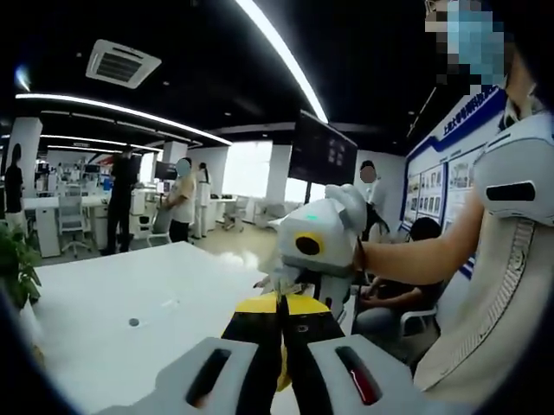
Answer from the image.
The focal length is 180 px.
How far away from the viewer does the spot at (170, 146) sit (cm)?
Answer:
Its depth is about 545.7 centimetres.
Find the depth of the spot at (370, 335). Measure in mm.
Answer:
804 millimetres, roughly.
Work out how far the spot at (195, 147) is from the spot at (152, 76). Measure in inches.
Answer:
Straight line: 182.8 inches.
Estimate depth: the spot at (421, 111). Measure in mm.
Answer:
Roughly 1957 millimetres from the viewpoint.
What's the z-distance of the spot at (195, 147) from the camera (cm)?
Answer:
It's 630.3 centimetres away.
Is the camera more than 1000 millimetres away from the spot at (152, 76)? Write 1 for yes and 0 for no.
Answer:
1
